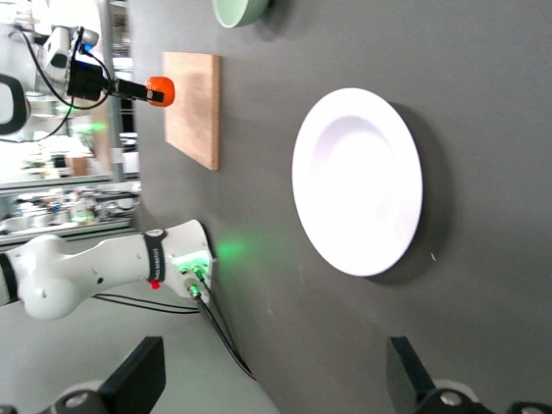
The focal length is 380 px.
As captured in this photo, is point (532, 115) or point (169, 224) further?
point (169, 224)

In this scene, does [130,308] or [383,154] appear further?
[130,308]

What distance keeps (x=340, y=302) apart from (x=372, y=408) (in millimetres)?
146

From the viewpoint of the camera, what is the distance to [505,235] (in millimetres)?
323

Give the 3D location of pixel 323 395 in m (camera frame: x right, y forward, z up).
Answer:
(0.076, 0.597, -0.303)

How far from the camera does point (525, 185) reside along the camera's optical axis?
0.999 feet

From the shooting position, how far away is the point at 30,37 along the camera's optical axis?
0.773m

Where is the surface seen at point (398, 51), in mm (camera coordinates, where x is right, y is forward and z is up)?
(130, 397, 164)

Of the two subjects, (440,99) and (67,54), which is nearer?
(440,99)

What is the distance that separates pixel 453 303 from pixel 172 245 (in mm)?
690

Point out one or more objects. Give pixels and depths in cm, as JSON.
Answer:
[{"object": "orange", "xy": [169, 91], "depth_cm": 87.2}, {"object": "plate", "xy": [358, 195], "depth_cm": 45.8}]

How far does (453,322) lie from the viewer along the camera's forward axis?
0.377 metres

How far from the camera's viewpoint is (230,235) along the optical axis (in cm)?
82.4

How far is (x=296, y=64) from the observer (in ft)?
1.810

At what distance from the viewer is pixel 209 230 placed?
928 millimetres

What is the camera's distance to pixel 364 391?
510 mm

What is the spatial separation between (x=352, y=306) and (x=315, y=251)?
0.101 meters

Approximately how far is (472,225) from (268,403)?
0.594 metres
